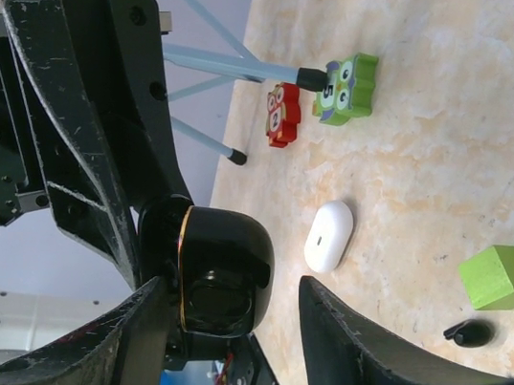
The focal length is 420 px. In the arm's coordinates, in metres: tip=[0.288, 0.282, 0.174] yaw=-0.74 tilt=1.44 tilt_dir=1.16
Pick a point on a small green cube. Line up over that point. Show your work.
Small green cube: at (502, 279)
Going straight down, the gripper lands at: (511, 307)
Gap right in the picture ≈ 0.006 m (measured parallel to the ground, though from here the point appears left of the landing spot)
Gap up in the picture ≈ 0.011 m
Picture right, in the arm's axes = (cos(yaw), sin(yaw)) = (cos(-0.74), sin(-0.74)) = (0.738, -0.674)
Picture up, in the arm's axes = (-sin(yaw), cos(yaw)) = (0.674, 0.738)
Move = gap right × picture right + gap up × picture up = 0.006 × (0.738, -0.674) + 0.011 × (0.674, 0.738) = (0.012, 0.004) m
Goal = tip + move = (0.288, 0.282) + (0.012, 0.004) = (0.300, 0.286) m
Length of the move = √(0.012² + 0.004²) = 0.013 m
Lined up already (within 0.02 m)? 0.013 < 0.02, so yes
